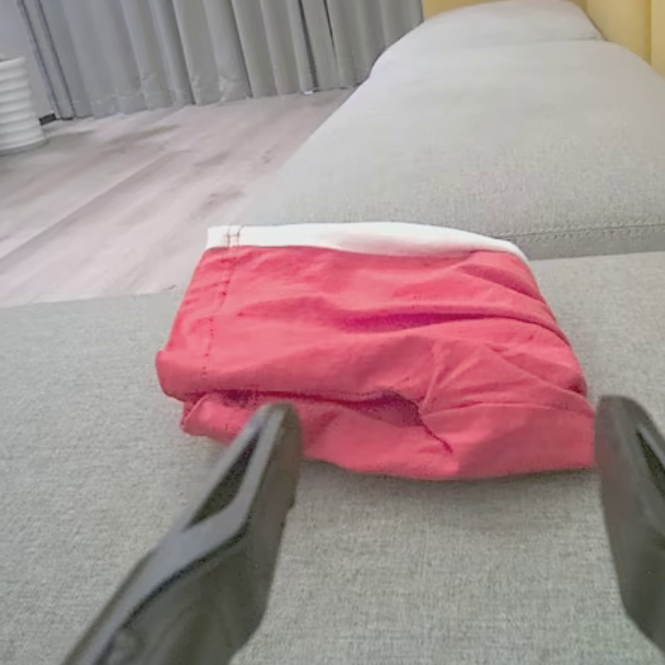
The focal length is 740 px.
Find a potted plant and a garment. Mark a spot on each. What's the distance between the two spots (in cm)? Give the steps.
Potted plant: pixel (5, 72), depth ≈ 297.9 cm
Garment: pixel (412, 294), depth ≈ 32.5 cm
Gap in the image plane ≈ 208.6 cm
Depth gap = 297.9 - 32.5 = 265.4 cm
Distance = √(gap in the image plane² + depth gap²) = √(208.6² + 265.4²) = 337.6 cm
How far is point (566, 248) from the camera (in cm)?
63.7
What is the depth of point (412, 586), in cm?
23.1
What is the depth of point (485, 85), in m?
1.064
